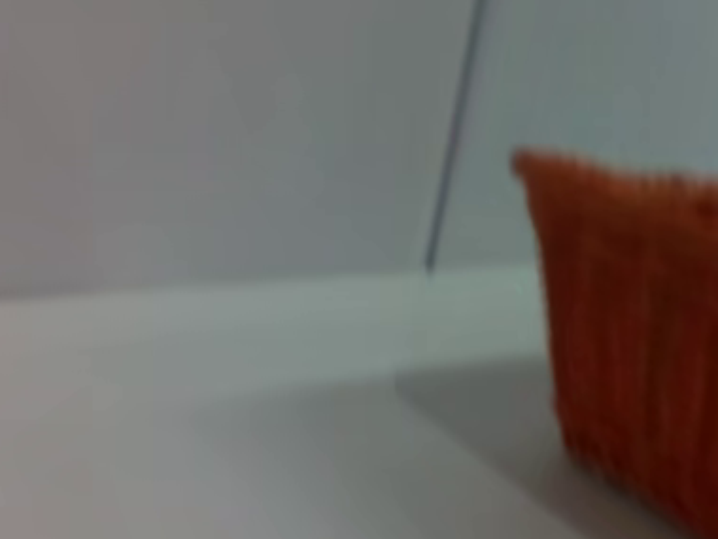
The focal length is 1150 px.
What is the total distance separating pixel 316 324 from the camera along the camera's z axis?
0.499 meters

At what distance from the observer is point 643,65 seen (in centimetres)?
59.8

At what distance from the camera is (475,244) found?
589 millimetres

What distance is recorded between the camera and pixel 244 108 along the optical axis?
1.608ft

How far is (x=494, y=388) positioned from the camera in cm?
46.8

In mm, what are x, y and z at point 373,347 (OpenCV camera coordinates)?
(6, 33, 487)

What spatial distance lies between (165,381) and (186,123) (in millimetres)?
112

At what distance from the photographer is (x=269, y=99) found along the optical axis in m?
0.494

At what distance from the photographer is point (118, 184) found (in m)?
0.473

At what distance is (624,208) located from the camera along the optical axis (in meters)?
0.337

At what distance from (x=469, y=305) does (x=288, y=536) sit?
230 mm

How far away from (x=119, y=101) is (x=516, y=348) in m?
0.200

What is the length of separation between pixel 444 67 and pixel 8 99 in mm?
198

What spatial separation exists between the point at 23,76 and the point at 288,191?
12.7 cm

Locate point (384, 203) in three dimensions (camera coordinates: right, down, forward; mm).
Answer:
(12, -32, 549)

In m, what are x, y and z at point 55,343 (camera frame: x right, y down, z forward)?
(-0.113, 0.027, 0.444)

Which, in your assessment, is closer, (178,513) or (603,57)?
(178,513)

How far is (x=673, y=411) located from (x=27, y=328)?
0.805ft

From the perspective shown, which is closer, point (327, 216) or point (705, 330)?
point (705, 330)

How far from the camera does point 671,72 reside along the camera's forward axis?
611 mm

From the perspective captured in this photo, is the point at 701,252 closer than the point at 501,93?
Yes
